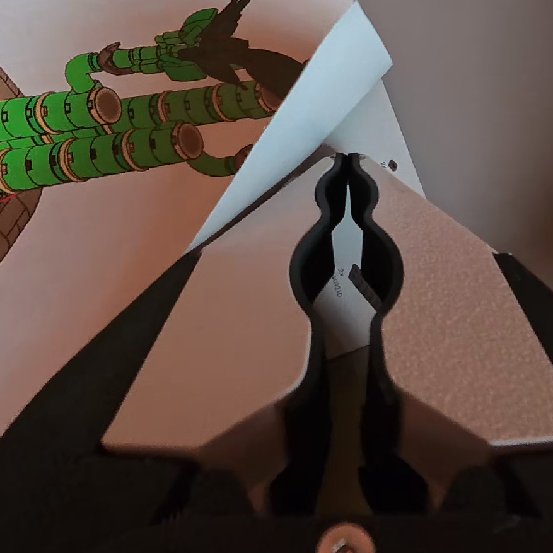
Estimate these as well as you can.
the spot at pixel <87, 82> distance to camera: 144 millimeters
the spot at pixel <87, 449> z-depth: 73 millimeters
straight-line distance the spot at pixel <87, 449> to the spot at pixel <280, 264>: 41 millimeters
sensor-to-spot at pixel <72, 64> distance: 143 millimeters
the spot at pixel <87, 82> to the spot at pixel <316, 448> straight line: 116 millimeters
